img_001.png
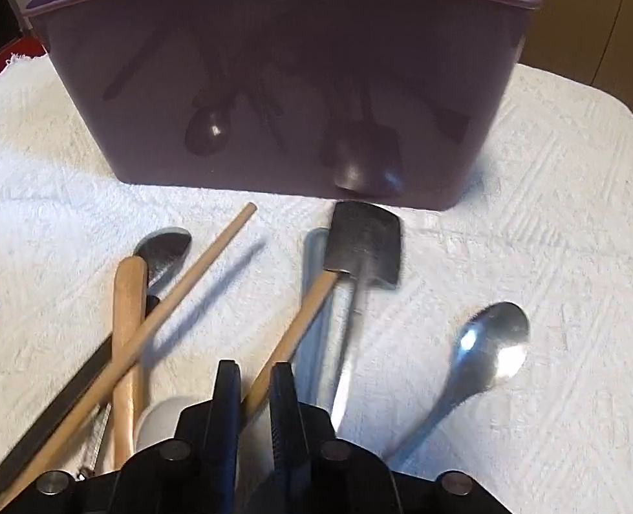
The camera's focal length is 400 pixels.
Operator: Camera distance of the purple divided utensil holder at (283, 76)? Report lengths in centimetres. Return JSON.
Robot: {"estimate_cm": 12.6}
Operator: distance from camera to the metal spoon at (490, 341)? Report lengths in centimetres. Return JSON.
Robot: {"estimate_cm": 13.8}
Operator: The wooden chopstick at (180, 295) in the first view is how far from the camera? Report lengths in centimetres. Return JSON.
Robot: {"estimate_cm": 13.4}
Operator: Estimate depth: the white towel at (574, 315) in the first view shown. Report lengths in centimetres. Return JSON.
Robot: {"estimate_cm": 15.1}
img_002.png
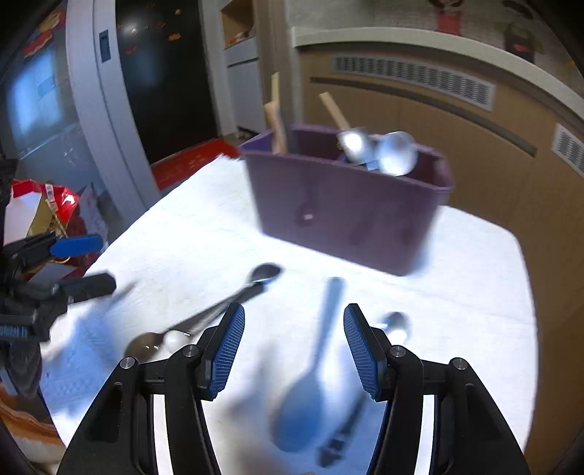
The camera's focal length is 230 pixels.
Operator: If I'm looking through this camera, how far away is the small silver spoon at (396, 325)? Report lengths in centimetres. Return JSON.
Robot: {"estimate_cm": 16.2}
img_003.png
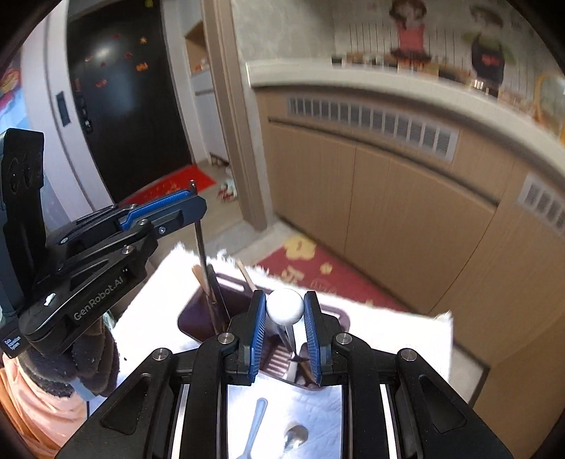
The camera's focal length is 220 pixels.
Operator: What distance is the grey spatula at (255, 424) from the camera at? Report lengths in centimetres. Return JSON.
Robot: {"estimate_cm": 21.1}
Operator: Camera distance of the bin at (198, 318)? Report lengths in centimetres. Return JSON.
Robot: {"estimate_cm": 25.2}
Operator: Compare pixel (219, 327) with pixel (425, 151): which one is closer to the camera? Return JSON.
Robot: {"estimate": "pixel (219, 327)"}
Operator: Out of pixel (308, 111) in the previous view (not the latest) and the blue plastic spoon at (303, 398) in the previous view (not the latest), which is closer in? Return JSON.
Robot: {"estimate": "blue plastic spoon at (303, 398) in the previous view (not the latest)"}
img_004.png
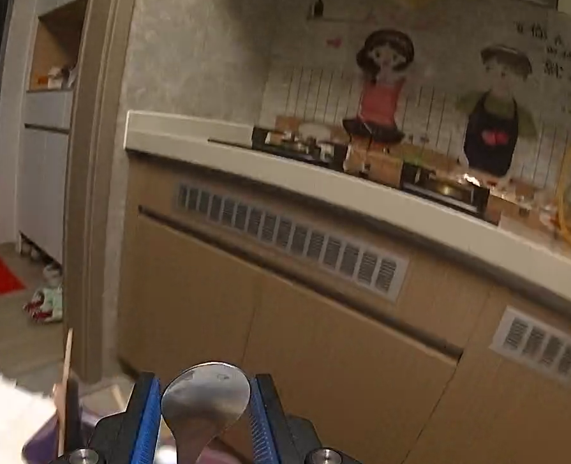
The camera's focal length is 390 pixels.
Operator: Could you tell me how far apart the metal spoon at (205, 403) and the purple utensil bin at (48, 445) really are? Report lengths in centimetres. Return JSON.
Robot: {"estimate_cm": 28.7}
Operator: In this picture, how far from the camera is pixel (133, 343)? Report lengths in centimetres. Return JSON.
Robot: {"estimate_cm": 114.2}
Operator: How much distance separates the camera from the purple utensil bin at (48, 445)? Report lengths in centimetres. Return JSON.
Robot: {"estimate_cm": 27.2}
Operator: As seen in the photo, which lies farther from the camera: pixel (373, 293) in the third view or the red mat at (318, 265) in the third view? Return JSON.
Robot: {"estimate": "red mat at (318, 265) in the third view"}
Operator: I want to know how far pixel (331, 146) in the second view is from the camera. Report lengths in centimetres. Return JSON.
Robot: {"estimate_cm": 22.0}
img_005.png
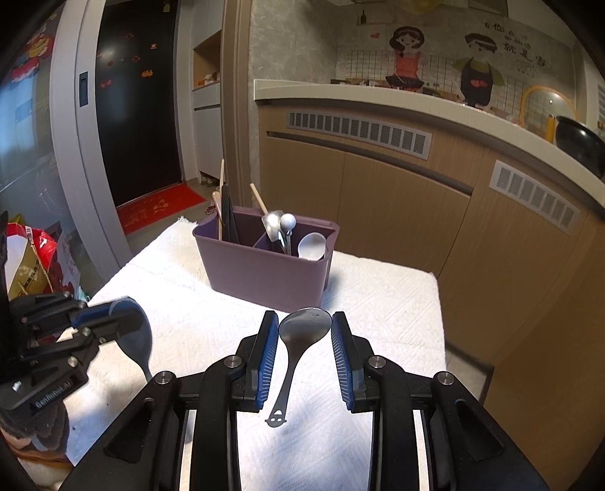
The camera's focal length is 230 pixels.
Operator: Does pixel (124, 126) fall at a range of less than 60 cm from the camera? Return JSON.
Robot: {"estimate": false}
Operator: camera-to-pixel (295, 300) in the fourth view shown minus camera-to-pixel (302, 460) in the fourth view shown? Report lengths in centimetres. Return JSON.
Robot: {"estimate_cm": 72.3}
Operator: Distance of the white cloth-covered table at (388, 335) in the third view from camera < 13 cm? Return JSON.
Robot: {"estimate": false}
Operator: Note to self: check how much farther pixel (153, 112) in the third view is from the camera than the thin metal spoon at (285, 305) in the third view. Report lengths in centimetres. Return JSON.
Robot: {"estimate_cm": 147.3}
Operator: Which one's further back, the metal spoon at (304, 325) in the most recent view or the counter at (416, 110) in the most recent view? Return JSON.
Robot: {"estimate": "counter"}
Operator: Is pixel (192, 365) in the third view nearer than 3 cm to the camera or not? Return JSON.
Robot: {"estimate": false}
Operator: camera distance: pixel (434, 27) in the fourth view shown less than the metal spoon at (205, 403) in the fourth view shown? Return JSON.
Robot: {"estimate": false}
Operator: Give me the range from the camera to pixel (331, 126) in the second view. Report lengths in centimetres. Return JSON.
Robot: {"estimate_cm": 84.6}
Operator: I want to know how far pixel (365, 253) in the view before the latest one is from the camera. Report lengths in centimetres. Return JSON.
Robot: {"estimate_cm": 70.9}
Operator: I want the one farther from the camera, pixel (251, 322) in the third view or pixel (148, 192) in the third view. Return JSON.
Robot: {"estimate": "pixel (148, 192) in the third view"}
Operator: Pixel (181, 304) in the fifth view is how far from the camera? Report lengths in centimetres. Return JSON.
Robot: {"estimate_cm": 32.2}
